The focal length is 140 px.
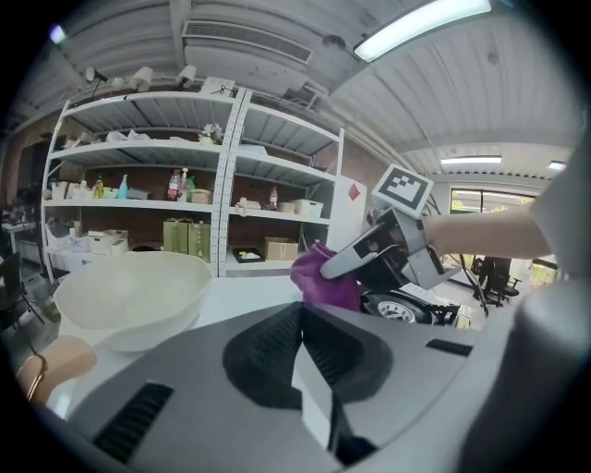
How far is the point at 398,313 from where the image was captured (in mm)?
198

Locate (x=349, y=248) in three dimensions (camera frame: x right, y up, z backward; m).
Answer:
(0.065, -0.016, -0.168)

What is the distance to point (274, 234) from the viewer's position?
1758 millimetres

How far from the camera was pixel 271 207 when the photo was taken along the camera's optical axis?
1.150m

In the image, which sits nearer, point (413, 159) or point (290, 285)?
point (290, 285)

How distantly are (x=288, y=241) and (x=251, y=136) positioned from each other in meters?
1.250

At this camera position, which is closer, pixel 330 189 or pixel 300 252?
pixel 330 189

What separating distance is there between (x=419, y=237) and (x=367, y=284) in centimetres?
11.3

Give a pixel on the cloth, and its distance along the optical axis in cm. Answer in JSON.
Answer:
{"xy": [323, 282], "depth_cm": 19.3}

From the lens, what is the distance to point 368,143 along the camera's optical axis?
6.502 ft

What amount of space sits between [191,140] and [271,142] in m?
0.908

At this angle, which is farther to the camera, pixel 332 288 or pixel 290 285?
pixel 290 285

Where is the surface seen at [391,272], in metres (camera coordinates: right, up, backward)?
(0.142, -0.056, -0.184)

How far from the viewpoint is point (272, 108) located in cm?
146.6

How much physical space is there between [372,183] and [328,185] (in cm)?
171.8

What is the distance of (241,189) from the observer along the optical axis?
147.9 cm

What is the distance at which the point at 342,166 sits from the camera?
2115mm

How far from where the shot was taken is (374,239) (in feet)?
0.529
